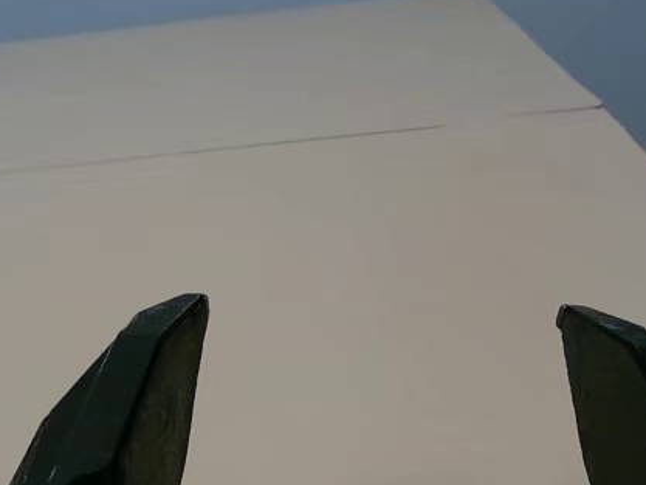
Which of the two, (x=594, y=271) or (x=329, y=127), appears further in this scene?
(x=329, y=127)

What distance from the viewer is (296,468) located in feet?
0.685

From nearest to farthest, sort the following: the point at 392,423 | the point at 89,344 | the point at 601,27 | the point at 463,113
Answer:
the point at 392,423 < the point at 89,344 < the point at 463,113 < the point at 601,27

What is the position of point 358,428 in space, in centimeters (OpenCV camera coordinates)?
(1.3, 6.8, 21.9)

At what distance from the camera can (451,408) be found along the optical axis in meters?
0.219

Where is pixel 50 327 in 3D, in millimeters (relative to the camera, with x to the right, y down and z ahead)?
(-141, 44, 317)

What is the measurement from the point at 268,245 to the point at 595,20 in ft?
2.605

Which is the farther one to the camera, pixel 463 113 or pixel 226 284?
pixel 463 113

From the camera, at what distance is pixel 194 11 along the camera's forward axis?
33.34 inches

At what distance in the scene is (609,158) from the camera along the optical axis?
369 millimetres

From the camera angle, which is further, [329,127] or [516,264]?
[329,127]

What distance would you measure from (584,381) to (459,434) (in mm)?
107

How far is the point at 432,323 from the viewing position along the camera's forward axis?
0.867 ft

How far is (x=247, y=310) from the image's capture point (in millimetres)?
300

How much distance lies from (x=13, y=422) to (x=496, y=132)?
0.344 meters

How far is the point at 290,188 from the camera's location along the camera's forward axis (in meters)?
0.409

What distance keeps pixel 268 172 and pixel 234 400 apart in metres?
0.222

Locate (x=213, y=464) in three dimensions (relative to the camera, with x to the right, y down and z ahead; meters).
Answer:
(-0.040, 0.080, 0.218)

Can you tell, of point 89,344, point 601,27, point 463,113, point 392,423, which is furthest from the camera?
point 601,27

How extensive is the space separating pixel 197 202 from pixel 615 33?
0.801 meters

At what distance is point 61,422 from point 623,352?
8.5 centimetres

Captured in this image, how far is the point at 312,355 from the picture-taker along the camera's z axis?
26.0 cm

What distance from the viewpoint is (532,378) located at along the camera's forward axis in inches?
8.83
